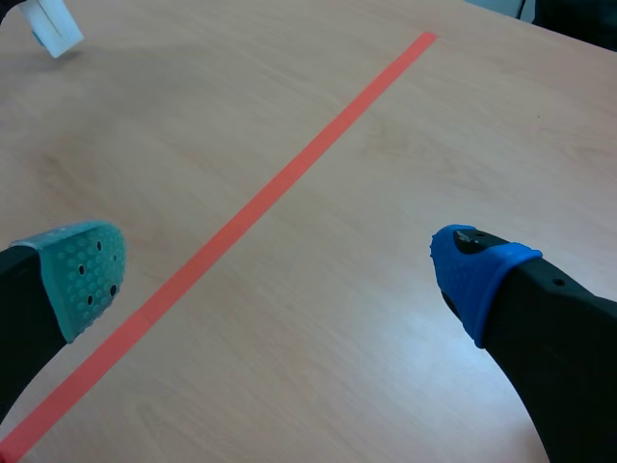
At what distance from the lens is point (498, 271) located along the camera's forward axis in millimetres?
84

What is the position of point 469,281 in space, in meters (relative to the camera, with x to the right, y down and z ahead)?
(0.039, 0.013, 0.095)

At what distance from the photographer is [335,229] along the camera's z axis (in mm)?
347

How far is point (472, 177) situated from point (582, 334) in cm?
33.8

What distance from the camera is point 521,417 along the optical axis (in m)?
0.27

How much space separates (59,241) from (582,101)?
0.53m

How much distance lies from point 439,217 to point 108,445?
0.32 meters

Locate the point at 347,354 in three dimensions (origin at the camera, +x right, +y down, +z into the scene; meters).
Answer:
(0.025, 0.097, 0.292)

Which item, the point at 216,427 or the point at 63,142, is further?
the point at 63,142

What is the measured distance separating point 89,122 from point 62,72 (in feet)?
0.35

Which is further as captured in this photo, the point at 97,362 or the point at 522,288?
the point at 97,362

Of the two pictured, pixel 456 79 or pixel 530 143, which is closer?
pixel 530 143

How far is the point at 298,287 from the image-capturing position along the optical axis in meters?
0.32

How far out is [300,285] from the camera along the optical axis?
1.049 ft

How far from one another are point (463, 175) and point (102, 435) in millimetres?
378

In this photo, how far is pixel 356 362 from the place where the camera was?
0.29 metres

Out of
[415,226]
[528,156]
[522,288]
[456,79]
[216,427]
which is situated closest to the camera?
[522,288]

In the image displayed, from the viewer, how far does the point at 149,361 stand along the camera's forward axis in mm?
289

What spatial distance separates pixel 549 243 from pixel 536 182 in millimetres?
69

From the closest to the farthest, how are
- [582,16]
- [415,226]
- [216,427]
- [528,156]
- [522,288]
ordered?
[522,288] < [216,427] < [415,226] < [528,156] < [582,16]

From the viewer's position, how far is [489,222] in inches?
13.78

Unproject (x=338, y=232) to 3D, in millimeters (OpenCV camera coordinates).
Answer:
(22, 3, 345)

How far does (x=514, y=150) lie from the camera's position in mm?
393
